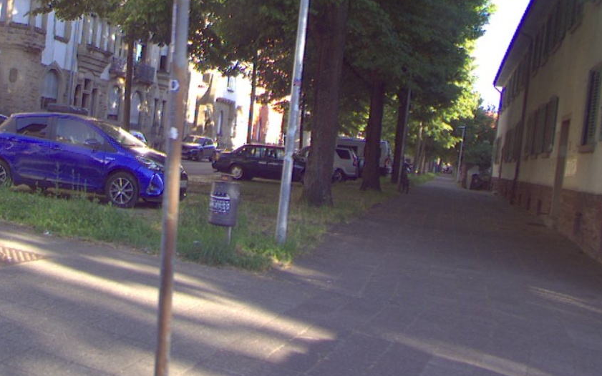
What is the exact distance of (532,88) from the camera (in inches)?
1047

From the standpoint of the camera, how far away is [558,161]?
18054mm

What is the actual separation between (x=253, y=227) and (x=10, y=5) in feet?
82.5

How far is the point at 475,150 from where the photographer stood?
6428 centimetres

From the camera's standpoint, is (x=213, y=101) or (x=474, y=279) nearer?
(x=474, y=279)

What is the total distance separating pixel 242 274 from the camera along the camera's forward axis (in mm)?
7280

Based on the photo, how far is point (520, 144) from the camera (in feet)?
95.6

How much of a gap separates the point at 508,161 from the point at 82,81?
70.9 feet

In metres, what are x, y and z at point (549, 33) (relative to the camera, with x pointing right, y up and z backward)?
(7.24, 4.51, -22.75)

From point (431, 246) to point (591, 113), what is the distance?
525cm

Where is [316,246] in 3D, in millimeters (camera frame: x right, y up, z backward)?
(172, -756, -9721)

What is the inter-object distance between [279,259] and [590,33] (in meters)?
10.3

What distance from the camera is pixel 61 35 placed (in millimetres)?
34870

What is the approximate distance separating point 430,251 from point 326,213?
247 centimetres

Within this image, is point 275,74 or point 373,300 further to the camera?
point 275,74

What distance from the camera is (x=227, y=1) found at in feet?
42.0

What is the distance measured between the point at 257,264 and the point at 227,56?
60.9ft

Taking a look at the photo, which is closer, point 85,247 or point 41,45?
point 85,247

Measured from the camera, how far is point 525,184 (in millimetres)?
25032

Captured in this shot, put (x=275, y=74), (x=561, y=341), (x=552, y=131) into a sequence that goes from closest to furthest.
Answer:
(x=561, y=341) → (x=552, y=131) → (x=275, y=74)

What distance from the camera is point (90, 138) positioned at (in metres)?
11.7

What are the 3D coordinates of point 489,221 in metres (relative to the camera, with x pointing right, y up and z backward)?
(4.20, -0.71, -17.51)

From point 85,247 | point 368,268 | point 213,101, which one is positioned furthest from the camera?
point 213,101
